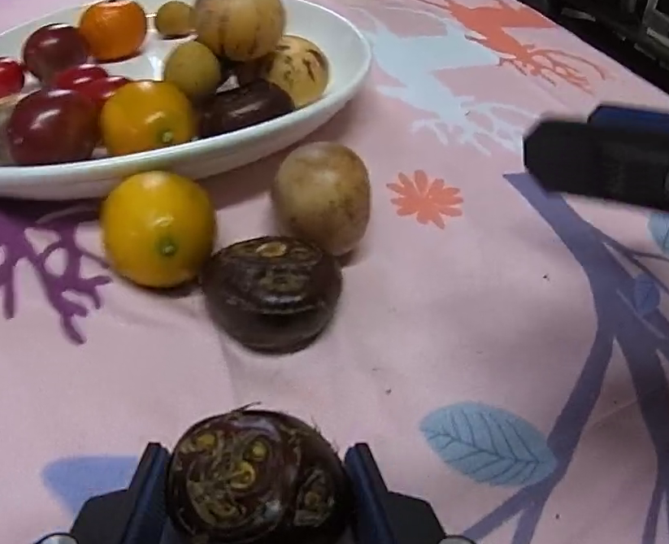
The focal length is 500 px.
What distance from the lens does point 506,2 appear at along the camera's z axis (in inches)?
17.97

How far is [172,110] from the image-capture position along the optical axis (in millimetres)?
174

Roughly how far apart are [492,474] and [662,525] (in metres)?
0.069

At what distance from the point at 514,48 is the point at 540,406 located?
0.311 m

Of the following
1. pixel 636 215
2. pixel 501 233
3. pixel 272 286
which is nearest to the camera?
pixel 272 286

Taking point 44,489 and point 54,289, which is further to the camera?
point 54,289

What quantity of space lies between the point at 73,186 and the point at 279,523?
133 mm

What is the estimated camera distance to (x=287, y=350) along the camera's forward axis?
15.1cm

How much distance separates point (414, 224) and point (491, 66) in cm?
19.7

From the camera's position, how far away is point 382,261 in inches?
7.26

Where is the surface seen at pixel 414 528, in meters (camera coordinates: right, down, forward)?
(0.016, 0.046, 0.082)

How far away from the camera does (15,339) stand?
141 millimetres

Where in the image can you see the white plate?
(337,84)

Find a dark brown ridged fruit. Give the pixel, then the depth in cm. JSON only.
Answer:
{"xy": [258, 490], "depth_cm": 9.5}

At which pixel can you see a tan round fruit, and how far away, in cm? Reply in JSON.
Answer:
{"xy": [323, 198], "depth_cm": 16.4}

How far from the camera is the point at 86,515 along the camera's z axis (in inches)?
3.06

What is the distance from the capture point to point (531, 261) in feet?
0.643

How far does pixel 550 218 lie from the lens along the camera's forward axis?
0.715ft

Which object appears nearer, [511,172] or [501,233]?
[501,233]

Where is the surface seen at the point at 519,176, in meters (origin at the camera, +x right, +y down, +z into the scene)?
(0.094, -0.049, 0.237)
